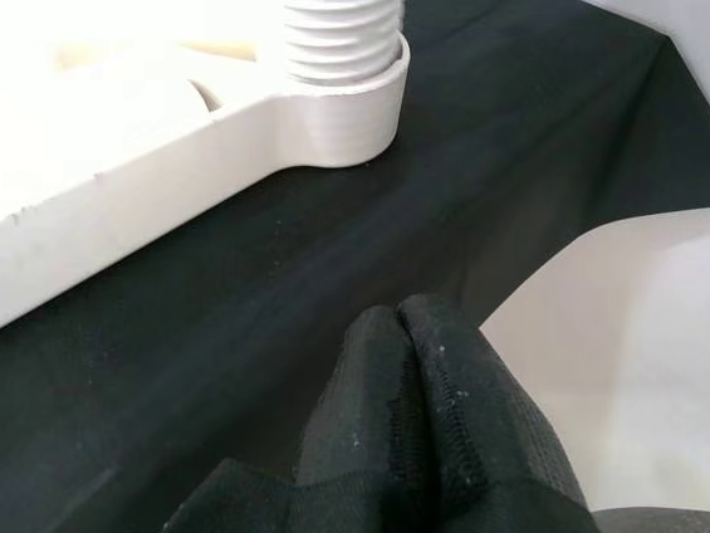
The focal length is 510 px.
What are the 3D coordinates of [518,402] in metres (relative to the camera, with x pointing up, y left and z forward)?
(-0.018, -0.021, 0.066)

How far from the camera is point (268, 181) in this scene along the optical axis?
0.839 ft

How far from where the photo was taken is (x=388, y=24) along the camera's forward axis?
8.04 inches

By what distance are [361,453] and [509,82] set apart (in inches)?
11.79

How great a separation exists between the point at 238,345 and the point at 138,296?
0.05 meters

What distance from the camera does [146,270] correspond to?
22.1cm

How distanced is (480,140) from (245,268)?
0.15 m

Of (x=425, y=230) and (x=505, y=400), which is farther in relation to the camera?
(x=425, y=230)

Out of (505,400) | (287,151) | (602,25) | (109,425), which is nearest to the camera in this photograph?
(505,400)

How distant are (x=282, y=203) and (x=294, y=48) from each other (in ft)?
0.24

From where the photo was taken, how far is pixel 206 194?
0.23 metres

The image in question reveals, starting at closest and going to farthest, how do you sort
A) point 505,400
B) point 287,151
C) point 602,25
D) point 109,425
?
point 505,400
point 109,425
point 287,151
point 602,25

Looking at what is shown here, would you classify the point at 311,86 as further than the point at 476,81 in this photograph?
No

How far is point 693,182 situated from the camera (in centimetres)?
37.3

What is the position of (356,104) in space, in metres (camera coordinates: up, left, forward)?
(0.071, -0.001, 0.227)

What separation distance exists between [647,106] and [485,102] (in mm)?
154

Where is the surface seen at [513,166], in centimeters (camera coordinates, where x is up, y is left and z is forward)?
(5.5, -8.8, 28.3)

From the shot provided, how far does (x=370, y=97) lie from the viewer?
226 millimetres

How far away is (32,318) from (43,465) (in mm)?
59

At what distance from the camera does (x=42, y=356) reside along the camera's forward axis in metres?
0.20

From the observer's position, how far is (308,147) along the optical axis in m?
0.25

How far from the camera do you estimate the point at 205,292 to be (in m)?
0.22

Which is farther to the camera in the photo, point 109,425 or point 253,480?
point 109,425
